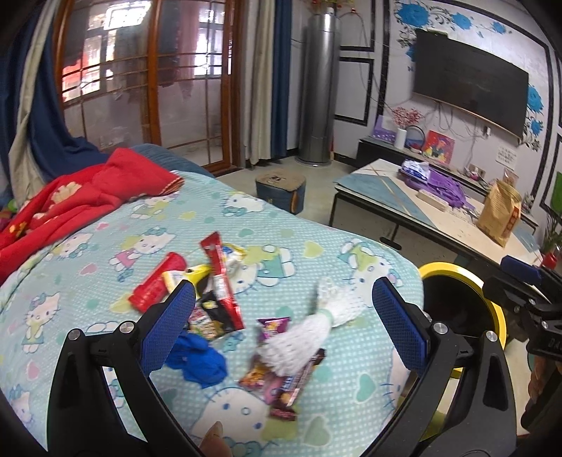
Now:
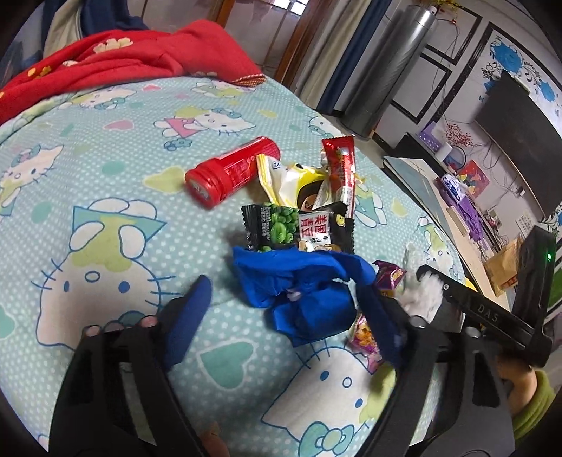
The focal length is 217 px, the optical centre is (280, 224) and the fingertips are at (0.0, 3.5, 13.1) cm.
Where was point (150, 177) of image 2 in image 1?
[113, 305]
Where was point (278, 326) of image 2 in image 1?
[188, 378]
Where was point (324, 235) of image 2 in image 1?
[203, 317]
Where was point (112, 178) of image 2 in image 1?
[94, 310]
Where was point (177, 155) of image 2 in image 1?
[126, 284]
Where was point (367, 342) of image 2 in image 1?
[253, 382]
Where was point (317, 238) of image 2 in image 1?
[200, 320]
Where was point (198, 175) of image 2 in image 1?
[134, 299]
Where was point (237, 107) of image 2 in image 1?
[164, 221]
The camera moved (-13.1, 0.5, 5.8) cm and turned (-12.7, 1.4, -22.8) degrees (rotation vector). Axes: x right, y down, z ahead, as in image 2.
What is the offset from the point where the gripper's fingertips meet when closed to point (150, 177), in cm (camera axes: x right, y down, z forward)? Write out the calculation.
In image 1: (113, 305)
Lens distortion: too large to triangulate
Depth by eye ≈ 15.0 cm
Right of the camera ≈ -10.5 cm
Down from the camera ≈ -3.8 cm
Offset = (right, down, depth) − fingertips = (-10.5, -3.8, 15.0) − (0.0, 3.5, 13.1) = (-10.5, -7.3, 1.9) cm
Would closing now pinch that exact spot? no
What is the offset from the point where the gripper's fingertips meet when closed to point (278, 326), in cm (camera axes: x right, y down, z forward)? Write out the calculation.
In image 1: (188, 378)
Lens distortion: too large to triangulate
Depth by eye ≈ 11.2 cm
Right of the camera ≈ -0.1 cm
Down from the camera ≈ 5.7 cm
Offset = (right, down, depth) − fingertips = (-0.1, 5.7, 11.2) − (0.0, 3.5, 13.1) = (-0.1, 2.2, -1.9) cm
Would closing now pinch that exact spot? maybe
